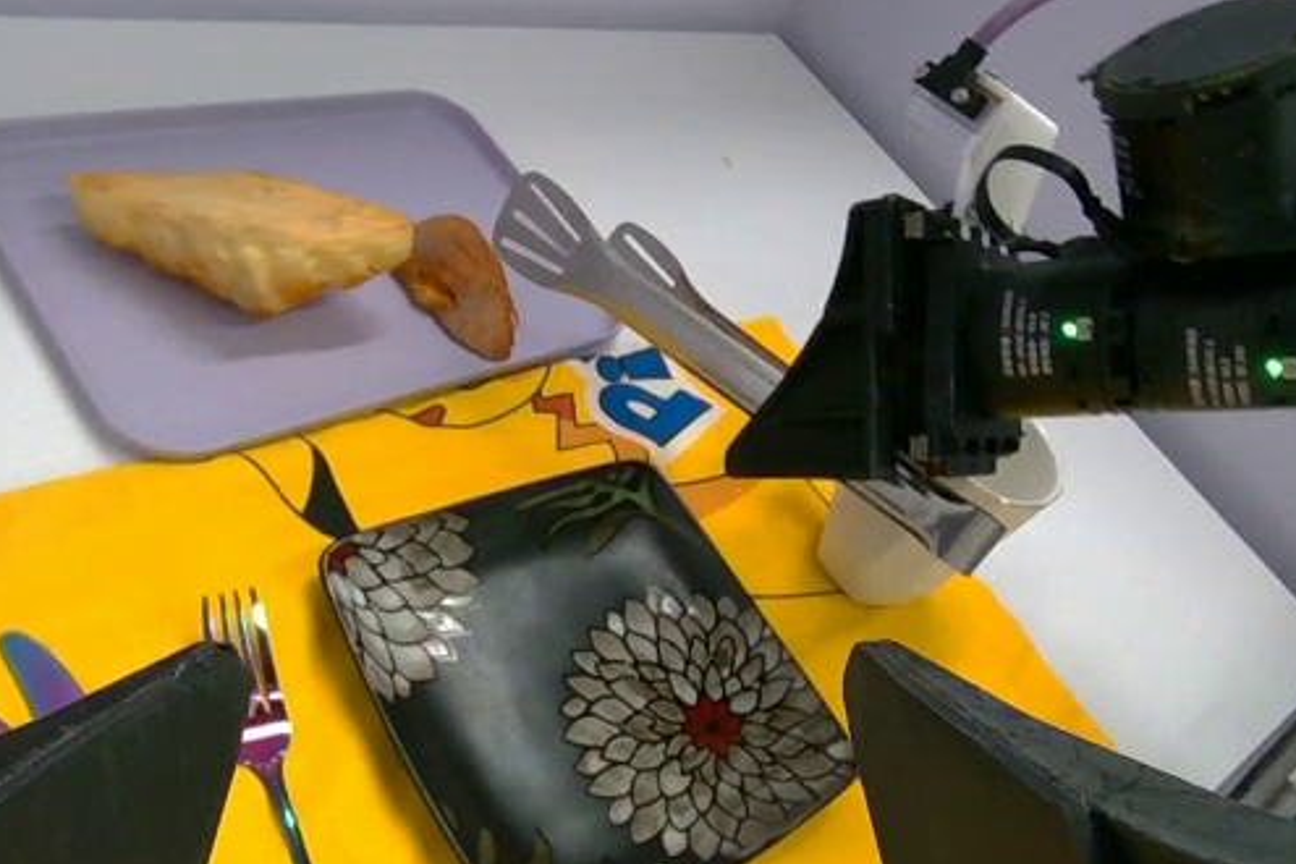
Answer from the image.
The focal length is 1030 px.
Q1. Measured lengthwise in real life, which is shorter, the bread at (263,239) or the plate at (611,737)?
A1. the bread

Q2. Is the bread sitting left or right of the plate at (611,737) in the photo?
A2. left

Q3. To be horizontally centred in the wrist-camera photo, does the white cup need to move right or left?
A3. left

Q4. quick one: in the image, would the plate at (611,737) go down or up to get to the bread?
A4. up

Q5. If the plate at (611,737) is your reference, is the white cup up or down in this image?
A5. up

